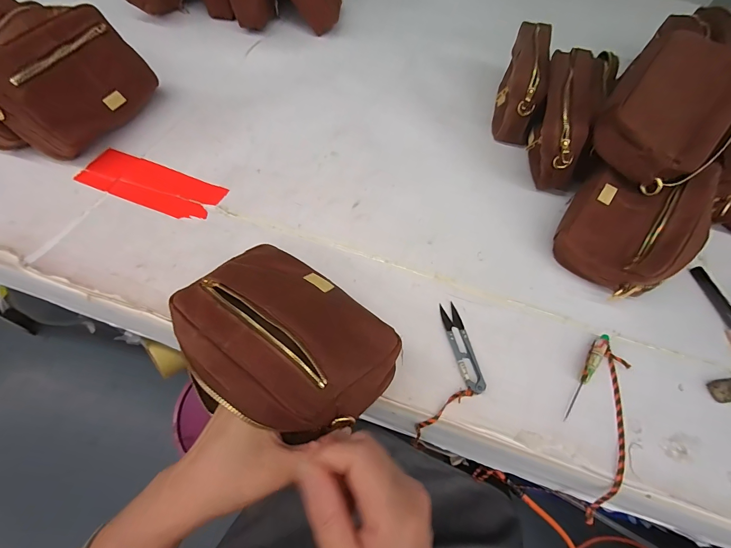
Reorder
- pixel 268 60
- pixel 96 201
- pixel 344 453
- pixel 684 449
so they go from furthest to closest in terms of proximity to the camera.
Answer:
pixel 268 60, pixel 96 201, pixel 684 449, pixel 344 453

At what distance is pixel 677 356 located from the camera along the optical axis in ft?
1.29

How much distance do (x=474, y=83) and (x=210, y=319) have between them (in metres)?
0.62

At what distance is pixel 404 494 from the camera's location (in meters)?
0.19

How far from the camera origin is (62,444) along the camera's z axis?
123.1 centimetres

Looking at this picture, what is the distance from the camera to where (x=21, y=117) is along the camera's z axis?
41.1cm

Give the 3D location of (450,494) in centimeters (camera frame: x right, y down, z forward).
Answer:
(11.6, 30.1, 47.3)

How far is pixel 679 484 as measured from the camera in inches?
12.78

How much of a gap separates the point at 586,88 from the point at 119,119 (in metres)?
0.66

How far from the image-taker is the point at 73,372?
123.0 centimetres

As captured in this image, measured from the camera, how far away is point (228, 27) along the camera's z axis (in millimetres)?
713

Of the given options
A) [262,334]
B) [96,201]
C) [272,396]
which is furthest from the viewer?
[96,201]

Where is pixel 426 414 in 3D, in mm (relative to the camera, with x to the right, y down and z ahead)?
(59, 136, 335)

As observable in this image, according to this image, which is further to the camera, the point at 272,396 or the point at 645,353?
the point at 645,353

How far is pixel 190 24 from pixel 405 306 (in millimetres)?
762

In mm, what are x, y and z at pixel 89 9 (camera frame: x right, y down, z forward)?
(-371, -355, 466)

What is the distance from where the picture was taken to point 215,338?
25.9 centimetres

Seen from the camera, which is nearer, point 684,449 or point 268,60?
point 684,449

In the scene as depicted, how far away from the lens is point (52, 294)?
1.269 feet

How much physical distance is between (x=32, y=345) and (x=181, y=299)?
127.0 cm

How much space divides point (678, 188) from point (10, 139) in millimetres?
841

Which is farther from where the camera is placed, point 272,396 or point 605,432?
point 605,432

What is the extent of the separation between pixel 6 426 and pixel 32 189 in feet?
3.88
